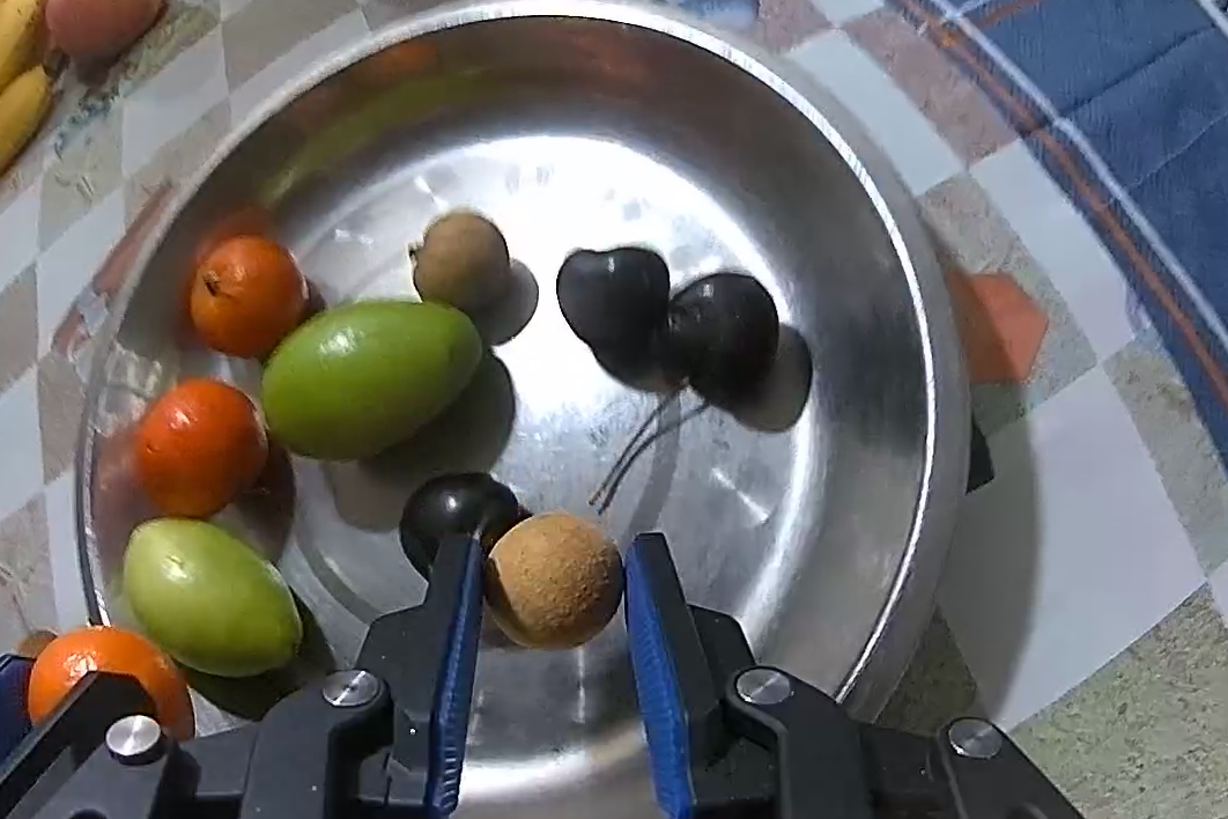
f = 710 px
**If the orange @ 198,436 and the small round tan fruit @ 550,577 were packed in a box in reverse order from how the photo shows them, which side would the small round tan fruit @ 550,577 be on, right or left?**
left

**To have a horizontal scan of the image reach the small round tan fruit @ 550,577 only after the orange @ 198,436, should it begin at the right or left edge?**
left

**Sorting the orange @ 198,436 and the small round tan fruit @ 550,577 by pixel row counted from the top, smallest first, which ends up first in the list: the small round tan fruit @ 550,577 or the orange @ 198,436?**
the orange

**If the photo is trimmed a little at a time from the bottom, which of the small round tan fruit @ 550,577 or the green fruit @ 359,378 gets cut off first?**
the small round tan fruit

